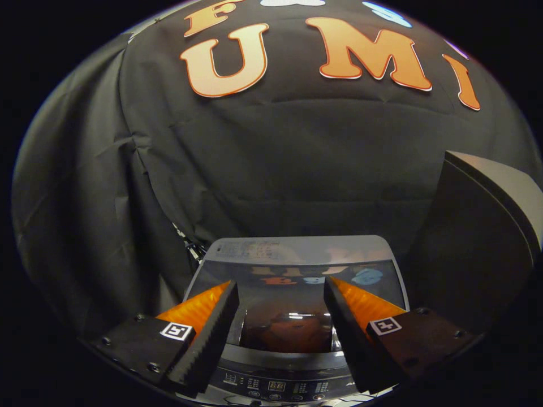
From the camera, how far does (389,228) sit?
0.560 m

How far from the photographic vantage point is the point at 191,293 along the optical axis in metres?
0.266

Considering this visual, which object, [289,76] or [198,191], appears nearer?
[289,76]

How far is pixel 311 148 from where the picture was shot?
1.584 ft

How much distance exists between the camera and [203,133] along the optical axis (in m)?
0.517

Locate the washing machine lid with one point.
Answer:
(297, 294)

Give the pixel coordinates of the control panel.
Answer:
(274, 386)

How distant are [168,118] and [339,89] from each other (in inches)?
21.64

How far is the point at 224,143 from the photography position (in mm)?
526

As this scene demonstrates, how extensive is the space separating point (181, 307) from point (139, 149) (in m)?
0.638

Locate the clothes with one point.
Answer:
(288, 333)

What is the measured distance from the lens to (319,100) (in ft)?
1.307

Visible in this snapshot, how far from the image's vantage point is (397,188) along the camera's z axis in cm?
48.1

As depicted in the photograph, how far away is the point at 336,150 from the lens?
0.470m

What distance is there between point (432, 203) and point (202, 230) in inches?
36.37

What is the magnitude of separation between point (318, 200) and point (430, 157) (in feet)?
1.416

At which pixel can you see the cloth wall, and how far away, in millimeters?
(274,169), 543 millimeters

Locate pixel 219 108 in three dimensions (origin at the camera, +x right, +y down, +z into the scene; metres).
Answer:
(-0.160, -0.328, 0.459)

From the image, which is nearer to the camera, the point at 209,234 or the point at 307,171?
the point at 307,171

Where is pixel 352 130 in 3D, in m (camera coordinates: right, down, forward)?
(0.219, -0.230, 0.426)

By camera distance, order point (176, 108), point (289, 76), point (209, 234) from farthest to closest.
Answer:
point (209, 234), point (176, 108), point (289, 76)
